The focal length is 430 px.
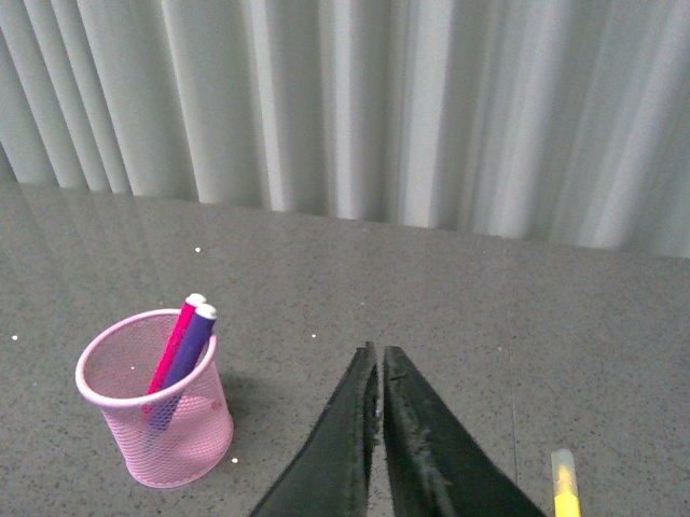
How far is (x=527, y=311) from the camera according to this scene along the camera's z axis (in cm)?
47.1

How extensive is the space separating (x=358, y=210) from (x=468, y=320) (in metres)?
0.282

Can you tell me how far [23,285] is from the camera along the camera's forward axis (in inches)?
20.67

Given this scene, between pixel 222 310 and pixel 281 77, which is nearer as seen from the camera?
pixel 222 310

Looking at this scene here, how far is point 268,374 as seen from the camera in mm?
393

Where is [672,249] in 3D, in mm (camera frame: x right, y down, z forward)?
(445, -20, 577)

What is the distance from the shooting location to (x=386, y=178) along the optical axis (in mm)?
664

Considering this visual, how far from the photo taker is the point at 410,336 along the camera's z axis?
0.436 m

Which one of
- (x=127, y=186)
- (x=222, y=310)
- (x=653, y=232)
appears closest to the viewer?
(x=222, y=310)

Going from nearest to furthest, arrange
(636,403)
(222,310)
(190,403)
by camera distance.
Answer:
(190,403) → (636,403) → (222,310)

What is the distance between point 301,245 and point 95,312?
26.4 cm

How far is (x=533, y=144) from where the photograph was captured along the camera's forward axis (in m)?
0.557

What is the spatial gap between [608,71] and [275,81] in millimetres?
423

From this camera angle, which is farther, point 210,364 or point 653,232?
point 653,232

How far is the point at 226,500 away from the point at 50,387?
21.2cm

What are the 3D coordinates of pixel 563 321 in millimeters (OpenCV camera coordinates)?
(233, 62, 456)

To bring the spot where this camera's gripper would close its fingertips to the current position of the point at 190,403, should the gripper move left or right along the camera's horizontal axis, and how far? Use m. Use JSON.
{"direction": "left", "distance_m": 0.107}

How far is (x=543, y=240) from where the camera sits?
0.634 metres

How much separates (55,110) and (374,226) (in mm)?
582

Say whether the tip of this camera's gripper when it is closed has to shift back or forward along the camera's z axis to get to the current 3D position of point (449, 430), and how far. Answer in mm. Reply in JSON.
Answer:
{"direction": "back", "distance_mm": 29}

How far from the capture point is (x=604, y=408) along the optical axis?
0.357 m

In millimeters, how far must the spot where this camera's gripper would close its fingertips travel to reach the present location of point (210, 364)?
207

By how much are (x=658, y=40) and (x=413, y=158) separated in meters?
0.302

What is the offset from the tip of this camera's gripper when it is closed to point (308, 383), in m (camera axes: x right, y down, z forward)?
(-0.040, 0.085, 0.283)

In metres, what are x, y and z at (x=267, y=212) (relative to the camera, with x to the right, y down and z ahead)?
(-0.124, -0.082, 0.695)

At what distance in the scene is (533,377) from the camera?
387 millimetres

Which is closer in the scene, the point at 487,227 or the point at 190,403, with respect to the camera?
the point at 190,403
